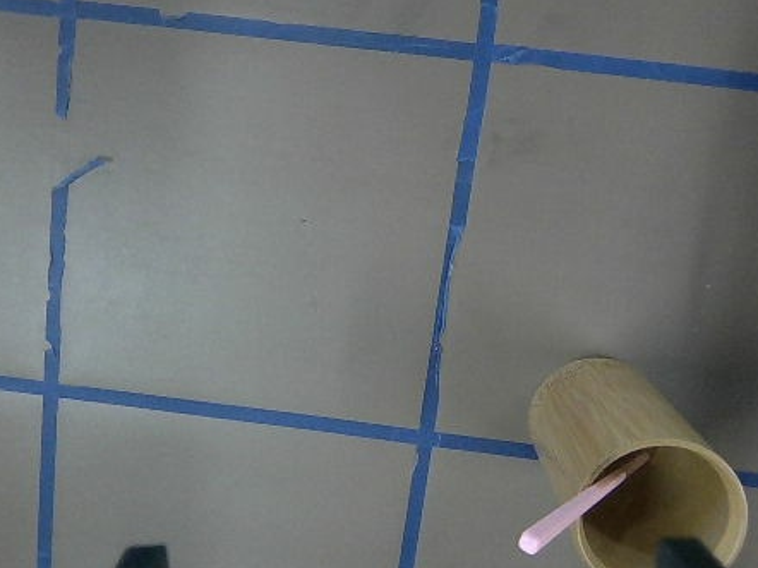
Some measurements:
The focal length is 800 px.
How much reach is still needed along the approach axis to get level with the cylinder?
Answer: 24.9 centimeters
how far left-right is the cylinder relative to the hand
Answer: 11.6 centimeters right
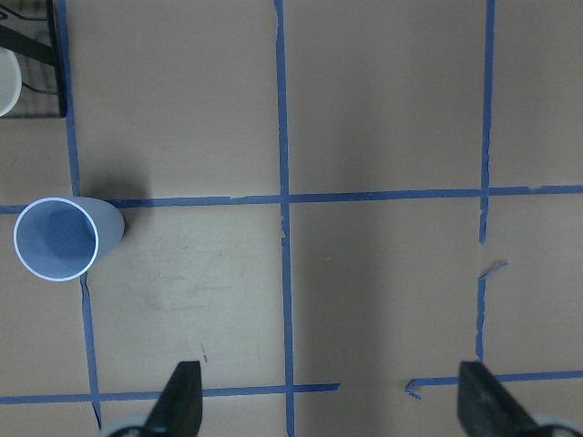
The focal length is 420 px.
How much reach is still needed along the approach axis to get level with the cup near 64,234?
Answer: 30.7 centimeters
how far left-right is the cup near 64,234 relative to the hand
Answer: 26.9 centimeters left
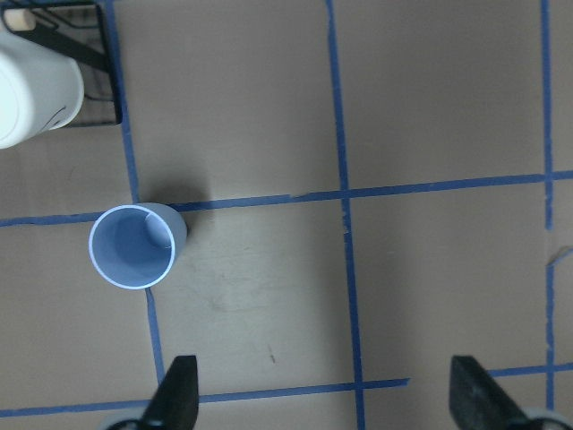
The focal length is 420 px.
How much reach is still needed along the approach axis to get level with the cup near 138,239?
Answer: 31.1 centimeters
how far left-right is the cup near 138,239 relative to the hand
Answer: 18.6 centimeters left
